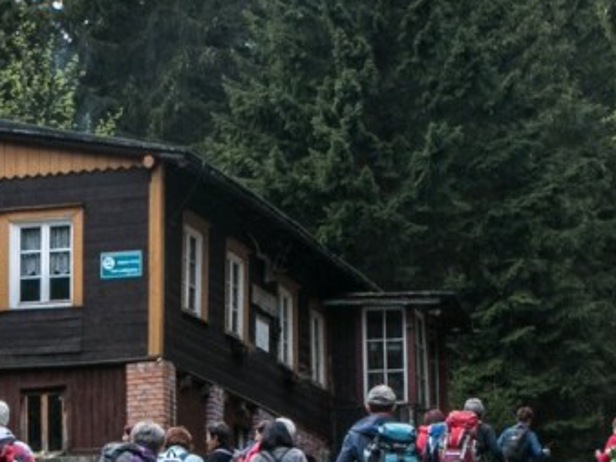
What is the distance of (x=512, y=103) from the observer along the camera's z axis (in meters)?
56.2

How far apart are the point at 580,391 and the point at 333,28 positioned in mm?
11216

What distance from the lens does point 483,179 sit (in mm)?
55093

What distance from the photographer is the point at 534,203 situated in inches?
2105

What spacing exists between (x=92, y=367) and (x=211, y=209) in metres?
4.41

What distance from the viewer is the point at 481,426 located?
24.1 metres

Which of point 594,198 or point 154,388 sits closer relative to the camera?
point 154,388

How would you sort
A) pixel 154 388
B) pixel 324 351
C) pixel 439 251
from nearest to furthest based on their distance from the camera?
pixel 154 388 → pixel 324 351 → pixel 439 251

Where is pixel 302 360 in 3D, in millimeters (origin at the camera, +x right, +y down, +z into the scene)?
(-114, 2710, 44591)

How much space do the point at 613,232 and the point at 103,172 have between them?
72.0ft

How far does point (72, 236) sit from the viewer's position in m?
35.8

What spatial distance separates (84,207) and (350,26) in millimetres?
20641

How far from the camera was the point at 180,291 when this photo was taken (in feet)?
119

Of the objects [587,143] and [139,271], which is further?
[587,143]

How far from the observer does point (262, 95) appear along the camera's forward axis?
54.8m

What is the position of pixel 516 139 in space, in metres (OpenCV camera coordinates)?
(5.26, -2.30, 54.59)

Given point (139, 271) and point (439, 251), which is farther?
point (439, 251)

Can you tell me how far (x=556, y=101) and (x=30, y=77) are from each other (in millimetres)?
15301

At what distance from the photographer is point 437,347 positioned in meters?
49.4

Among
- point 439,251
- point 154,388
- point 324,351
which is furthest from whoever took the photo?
point 439,251

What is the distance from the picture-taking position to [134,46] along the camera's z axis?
69.0 meters

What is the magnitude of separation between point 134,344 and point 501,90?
22561 mm

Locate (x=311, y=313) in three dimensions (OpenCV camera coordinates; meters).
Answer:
(0.08, 1.76, 45.68)
